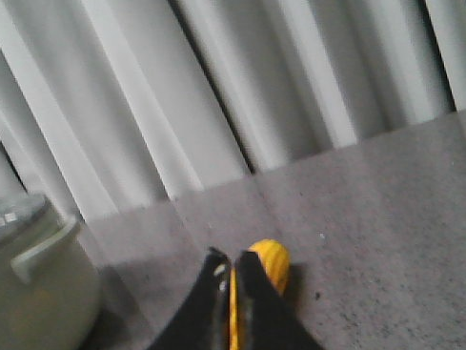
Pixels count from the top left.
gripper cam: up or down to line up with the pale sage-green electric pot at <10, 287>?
Down, as the camera sees it.

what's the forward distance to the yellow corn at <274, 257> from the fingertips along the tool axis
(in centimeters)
23.9cm.

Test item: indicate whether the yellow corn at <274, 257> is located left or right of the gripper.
Should be right.

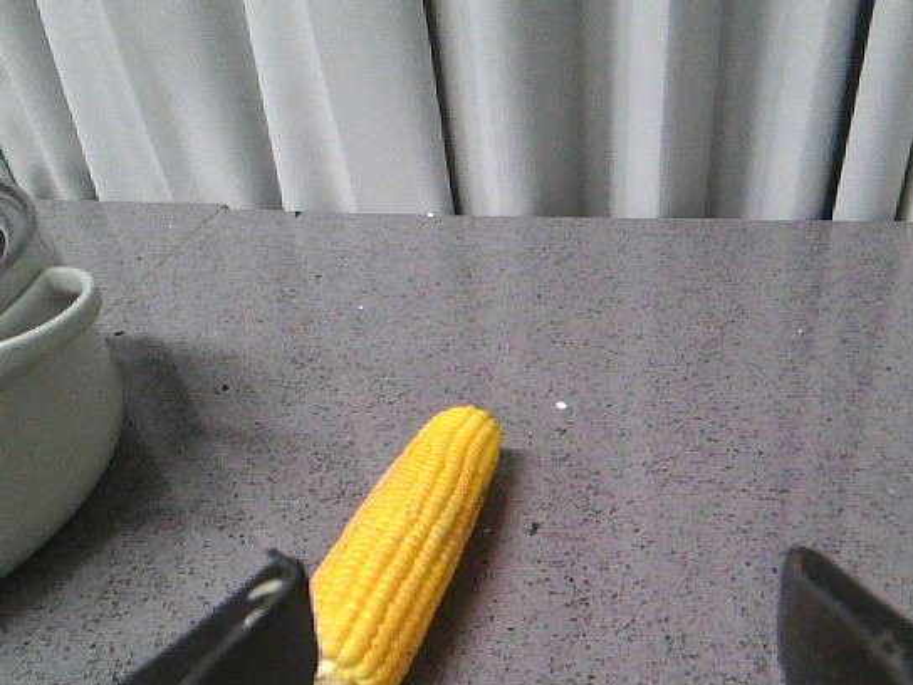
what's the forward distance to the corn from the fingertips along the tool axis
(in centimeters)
16.8cm.

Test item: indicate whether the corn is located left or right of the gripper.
Should be left.

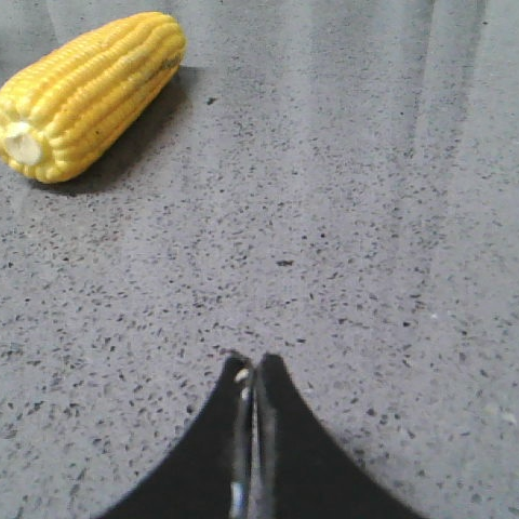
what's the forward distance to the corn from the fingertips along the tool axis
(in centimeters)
13.8cm.

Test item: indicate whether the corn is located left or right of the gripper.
Should be left.

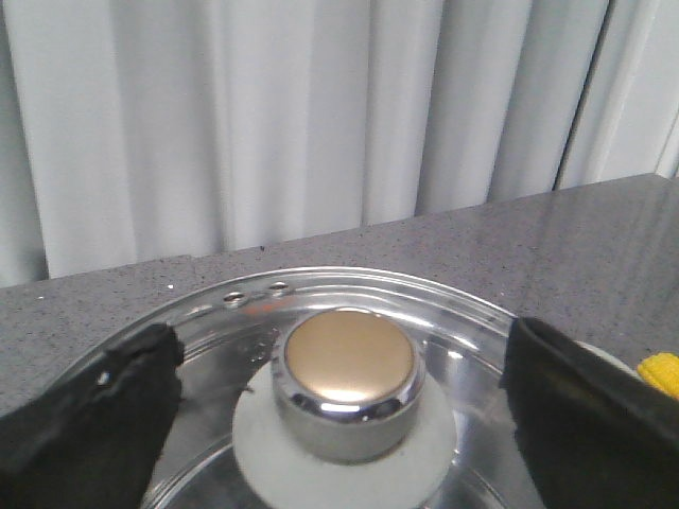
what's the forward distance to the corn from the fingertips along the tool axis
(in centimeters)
22.3cm.

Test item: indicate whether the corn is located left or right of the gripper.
Should be right.

